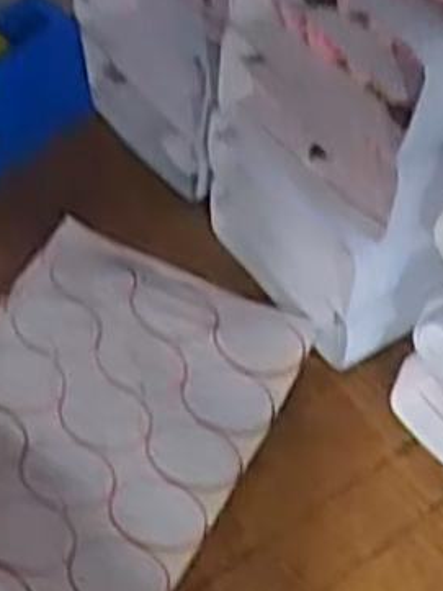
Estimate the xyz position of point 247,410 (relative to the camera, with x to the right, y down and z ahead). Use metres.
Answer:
(0.019, 0.082, 0.798)

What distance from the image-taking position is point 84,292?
0.846 m

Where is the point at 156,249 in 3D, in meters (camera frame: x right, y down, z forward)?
(-0.053, -0.036, 0.933)

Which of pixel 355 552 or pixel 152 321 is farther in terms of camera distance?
pixel 152 321

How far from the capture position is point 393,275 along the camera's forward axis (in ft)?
2.486

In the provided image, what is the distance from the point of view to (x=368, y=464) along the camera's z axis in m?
0.786

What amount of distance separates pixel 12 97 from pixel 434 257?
369 millimetres

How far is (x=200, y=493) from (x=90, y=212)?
290 millimetres

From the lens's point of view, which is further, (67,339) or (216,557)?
(67,339)

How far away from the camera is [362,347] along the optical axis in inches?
31.84

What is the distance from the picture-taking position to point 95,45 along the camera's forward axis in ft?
2.927

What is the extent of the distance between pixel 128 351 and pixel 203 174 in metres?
0.147

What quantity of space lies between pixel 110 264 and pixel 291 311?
5.65 inches

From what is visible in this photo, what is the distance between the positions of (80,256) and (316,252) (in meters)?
0.189

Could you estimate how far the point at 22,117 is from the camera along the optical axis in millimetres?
913

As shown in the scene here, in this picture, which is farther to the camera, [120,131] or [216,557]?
[120,131]

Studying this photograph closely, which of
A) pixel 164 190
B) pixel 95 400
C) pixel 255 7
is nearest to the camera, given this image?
pixel 255 7

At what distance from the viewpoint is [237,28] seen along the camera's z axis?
2.433 feet

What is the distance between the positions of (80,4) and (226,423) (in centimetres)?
33.3

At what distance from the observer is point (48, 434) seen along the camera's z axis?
0.796 meters

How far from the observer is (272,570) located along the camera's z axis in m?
0.741

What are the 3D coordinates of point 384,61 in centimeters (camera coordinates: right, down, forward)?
(9.8, -13.7, 67.7)

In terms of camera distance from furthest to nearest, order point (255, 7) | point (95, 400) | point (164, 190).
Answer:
point (164, 190)
point (95, 400)
point (255, 7)
